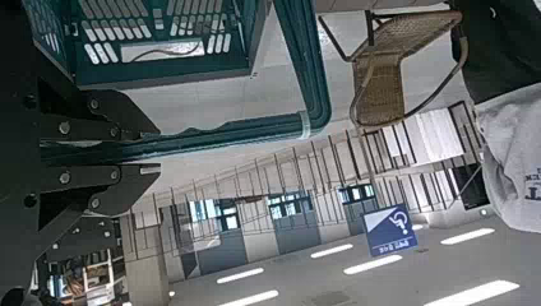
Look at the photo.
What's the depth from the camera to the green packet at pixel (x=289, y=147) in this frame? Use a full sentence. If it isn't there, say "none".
none
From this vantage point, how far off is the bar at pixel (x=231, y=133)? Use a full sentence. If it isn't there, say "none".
The bar at pixel (x=231, y=133) sits 0.5 ft from the camera.
